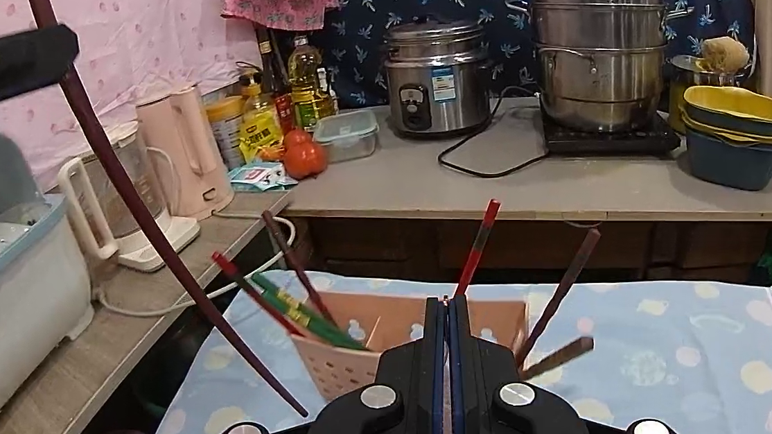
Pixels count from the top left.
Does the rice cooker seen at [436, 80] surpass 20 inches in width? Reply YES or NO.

NO

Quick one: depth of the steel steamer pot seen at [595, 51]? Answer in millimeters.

It's 716 millimeters away.

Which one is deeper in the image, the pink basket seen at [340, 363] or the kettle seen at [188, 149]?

I'd go with the kettle.

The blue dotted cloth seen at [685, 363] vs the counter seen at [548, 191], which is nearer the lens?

The blue dotted cloth is closer to the camera.

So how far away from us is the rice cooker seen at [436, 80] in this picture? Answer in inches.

35.8 inches, roughly.

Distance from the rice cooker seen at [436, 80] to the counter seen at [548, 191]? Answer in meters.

Somewhere around 0.368 meters.

